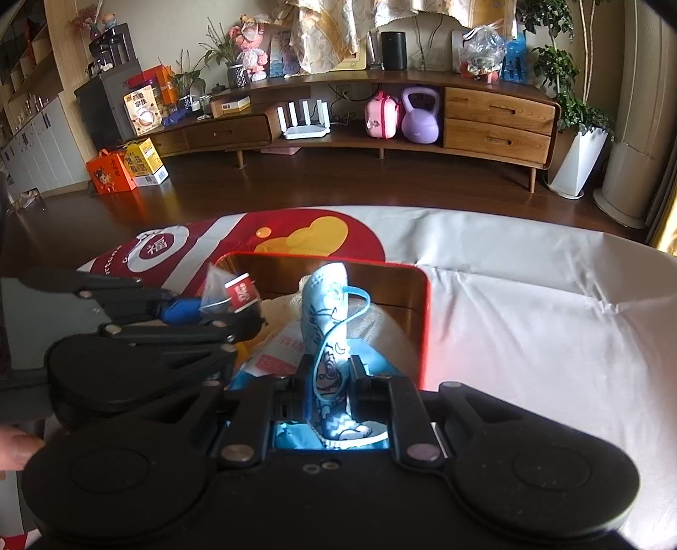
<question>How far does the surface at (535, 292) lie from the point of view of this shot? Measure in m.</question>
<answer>0.27 meters</answer>
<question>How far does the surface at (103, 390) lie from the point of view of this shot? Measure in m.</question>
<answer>0.08 meters</answer>
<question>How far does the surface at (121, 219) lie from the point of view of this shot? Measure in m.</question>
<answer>1.56 meters</answer>
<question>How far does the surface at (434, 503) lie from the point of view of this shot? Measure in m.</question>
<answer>0.04 meters</answer>
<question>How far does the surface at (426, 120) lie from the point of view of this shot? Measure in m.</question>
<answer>1.20 meters</answer>
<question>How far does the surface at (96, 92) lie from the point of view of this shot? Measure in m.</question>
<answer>1.38 meters</answer>
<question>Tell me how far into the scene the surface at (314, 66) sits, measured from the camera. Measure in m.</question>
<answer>1.32 meters</answer>
